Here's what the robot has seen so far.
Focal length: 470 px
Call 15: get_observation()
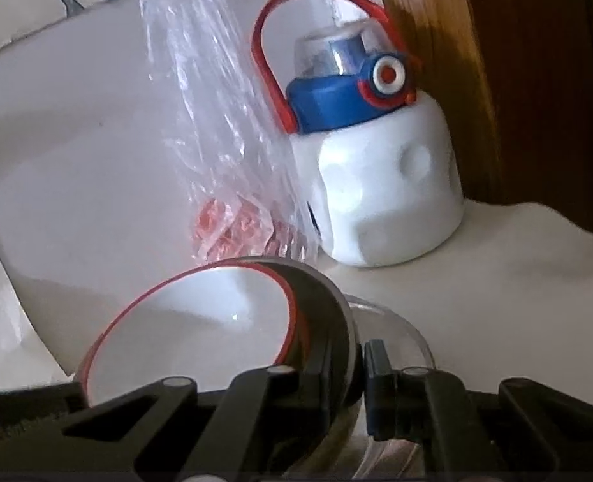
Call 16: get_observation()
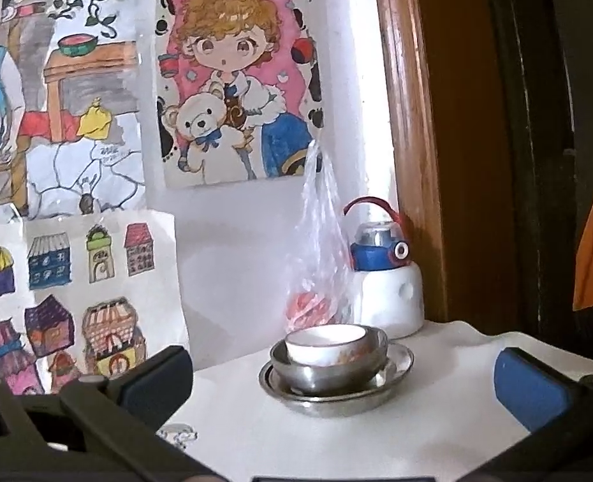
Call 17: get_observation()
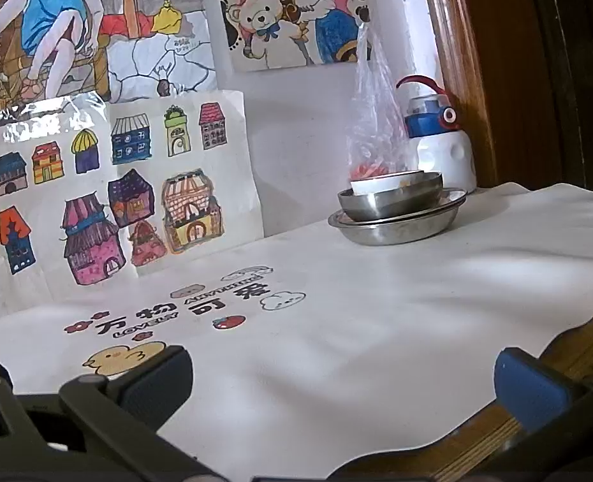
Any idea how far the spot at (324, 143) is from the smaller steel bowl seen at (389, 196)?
About 24.9 cm

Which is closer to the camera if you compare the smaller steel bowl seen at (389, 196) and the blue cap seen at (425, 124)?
The smaller steel bowl

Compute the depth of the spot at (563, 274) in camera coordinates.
About 31.7 cm

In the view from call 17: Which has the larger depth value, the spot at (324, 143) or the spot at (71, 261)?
The spot at (324, 143)

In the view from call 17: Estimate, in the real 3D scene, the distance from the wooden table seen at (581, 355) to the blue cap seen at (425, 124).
About 49.7 cm

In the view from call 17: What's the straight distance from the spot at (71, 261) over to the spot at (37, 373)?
About 24.8 cm

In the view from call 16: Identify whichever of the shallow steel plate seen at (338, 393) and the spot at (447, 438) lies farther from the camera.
The shallow steel plate seen at (338, 393)

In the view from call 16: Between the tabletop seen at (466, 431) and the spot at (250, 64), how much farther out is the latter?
About 25.8 cm

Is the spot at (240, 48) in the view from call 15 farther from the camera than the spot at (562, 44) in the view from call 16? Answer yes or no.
No

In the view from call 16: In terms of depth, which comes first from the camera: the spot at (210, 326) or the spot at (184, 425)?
The spot at (184, 425)

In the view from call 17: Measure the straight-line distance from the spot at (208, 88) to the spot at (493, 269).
About 45.8 cm

